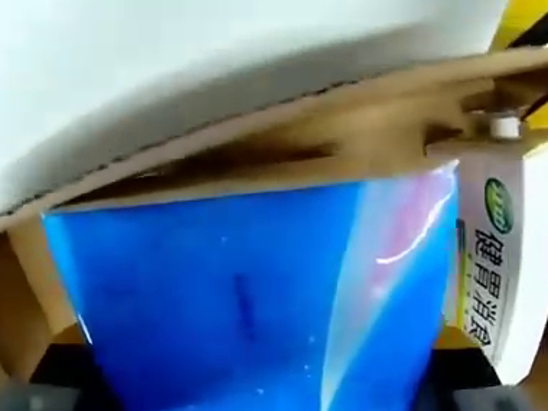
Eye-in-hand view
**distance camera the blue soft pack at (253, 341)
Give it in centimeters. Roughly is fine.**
6 centimeters

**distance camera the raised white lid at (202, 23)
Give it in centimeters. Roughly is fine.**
11 centimeters

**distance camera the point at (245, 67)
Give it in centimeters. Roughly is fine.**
12 centimeters

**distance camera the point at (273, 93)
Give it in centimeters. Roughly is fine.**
12 centimeters

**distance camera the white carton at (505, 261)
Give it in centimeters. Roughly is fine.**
9 centimeters

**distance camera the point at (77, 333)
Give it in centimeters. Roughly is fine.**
8 centimeters

